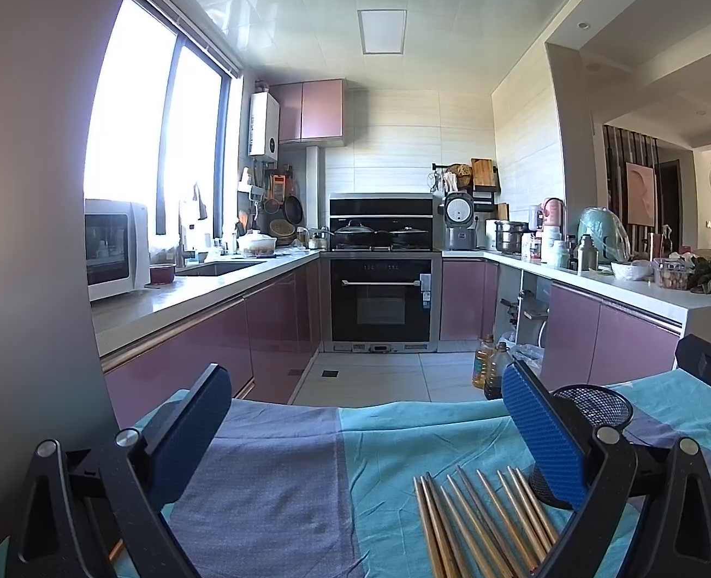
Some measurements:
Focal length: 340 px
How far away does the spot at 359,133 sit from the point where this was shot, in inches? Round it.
It's roughly 108 in from the lens.

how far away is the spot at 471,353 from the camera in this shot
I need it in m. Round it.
That's 2.45 m.

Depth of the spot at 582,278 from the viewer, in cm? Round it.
102 cm from the camera.

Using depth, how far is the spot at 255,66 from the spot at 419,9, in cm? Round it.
Close to 135 cm.

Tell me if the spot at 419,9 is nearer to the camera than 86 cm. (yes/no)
No.

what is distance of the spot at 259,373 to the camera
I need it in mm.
1233 mm or so.

